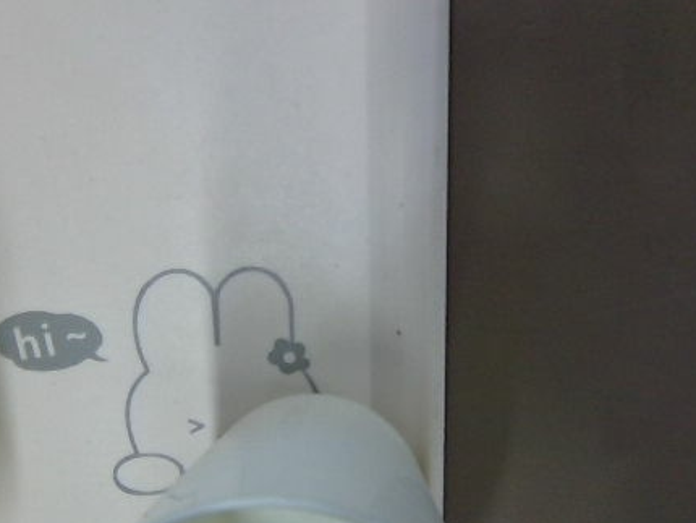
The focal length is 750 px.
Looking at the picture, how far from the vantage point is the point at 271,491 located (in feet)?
0.42

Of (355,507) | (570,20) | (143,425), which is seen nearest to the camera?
(355,507)

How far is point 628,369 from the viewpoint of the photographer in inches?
7.76

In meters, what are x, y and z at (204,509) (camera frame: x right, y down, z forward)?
(-0.024, 0.042, 0.127)

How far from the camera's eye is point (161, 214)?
194mm

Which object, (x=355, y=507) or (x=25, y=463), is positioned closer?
(x=355, y=507)

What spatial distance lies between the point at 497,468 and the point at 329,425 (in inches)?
2.34

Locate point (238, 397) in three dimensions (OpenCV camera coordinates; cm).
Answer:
(-2.9, 3.7, 20.2)

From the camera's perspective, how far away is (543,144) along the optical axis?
0.619ft

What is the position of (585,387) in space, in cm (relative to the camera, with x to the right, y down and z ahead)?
(6.4, 3.4, 19.8)

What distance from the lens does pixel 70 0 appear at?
18.7 cm

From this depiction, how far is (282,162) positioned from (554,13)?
0.08 m

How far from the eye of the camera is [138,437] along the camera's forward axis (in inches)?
8.07

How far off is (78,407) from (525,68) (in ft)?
0.48

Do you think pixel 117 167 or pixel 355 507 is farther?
pixel 117 167

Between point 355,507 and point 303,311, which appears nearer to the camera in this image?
point 355,507

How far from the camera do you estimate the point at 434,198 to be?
0.621 feet

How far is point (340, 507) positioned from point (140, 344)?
0.10m

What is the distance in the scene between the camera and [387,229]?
0.19m

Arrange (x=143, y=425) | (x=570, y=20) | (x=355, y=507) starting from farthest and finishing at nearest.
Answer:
(x=143, y=425) → (x=570, y=20) → (x=355, y=507)

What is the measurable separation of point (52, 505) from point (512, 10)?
0.18 m

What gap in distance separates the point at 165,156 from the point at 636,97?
0.12 m

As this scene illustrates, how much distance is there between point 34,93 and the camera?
191mm
